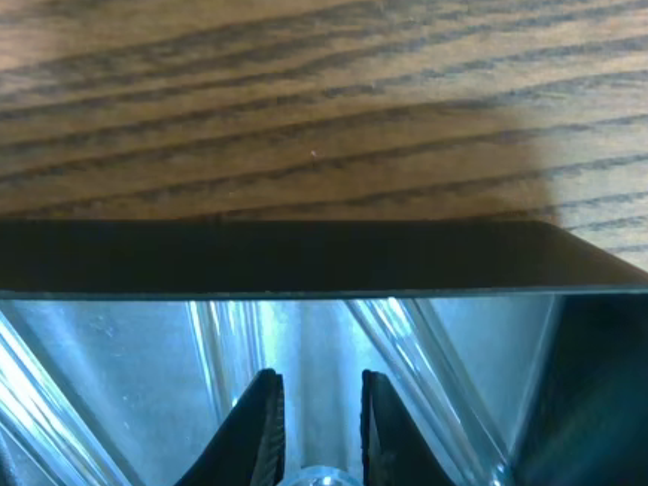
Looking at this photo, what's the depth of the black plastic tray at (297, 257)?
0.092 m
Please tell me the depth of the spot at (213, 391) as seen from the camera.
0.141 m
Which one's nearer, the spot at (252, 182) or the spot at (251, 467)?
The spot at (251, 467)
Where along the depth axis is the spot at (505, 336), counting from the camera?
0.135 m
